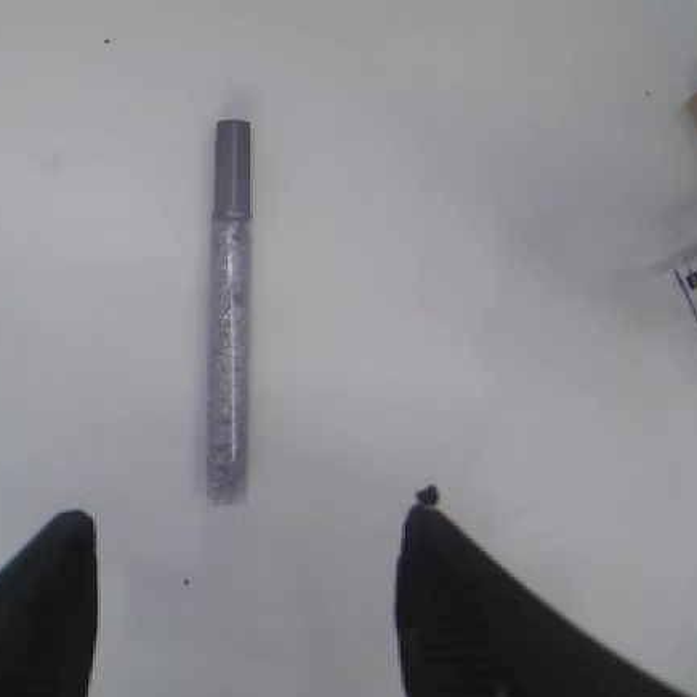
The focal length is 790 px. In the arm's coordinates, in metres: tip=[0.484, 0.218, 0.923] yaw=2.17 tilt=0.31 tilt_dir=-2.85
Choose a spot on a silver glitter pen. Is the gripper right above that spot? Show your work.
Silver glitter pen: at (229, 220)
Where the gripper would land: (199, 425)
Offset right in the picture ≈ 0.009 m
Offset up in the picture ≈ 0.070 m
Picture right, in the arm's axes = (cos(yaw), sin(yaw)) = (cos(2.17), sin(2.17)) = (-0.564, 0.826)
Picture up, in the arm's axes = (-sin(yaw), cos(yaw)) = (-0.826, -0.564)
Move = offset right × picture right + offset up × picture up = 0.009 × (-0.564, 0.826) + 0.070 × (-0.826, -0.564) = (-0.063, -0.032) m
New position = tip + move = (0.484, 0.218) + (-0.063, -0.032) = (0.421, 0.186) m
Length of the move = √((-0.063)² + (-0.032)²) = 0.071 m
Lined up (within 0.02 m)? 0.071 ≥ 0.02, so no
